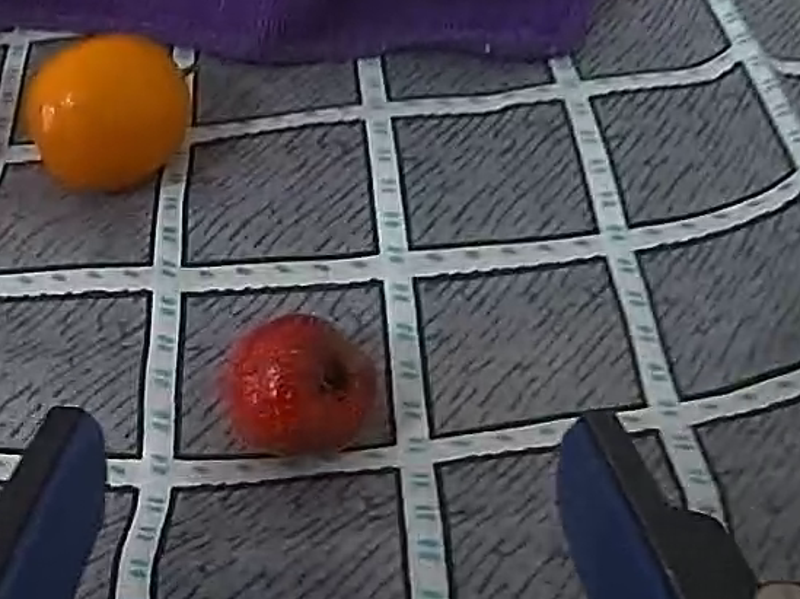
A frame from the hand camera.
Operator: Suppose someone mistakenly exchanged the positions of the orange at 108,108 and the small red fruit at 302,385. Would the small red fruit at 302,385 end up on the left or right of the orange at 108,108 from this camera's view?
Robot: left
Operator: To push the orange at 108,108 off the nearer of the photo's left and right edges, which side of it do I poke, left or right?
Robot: right
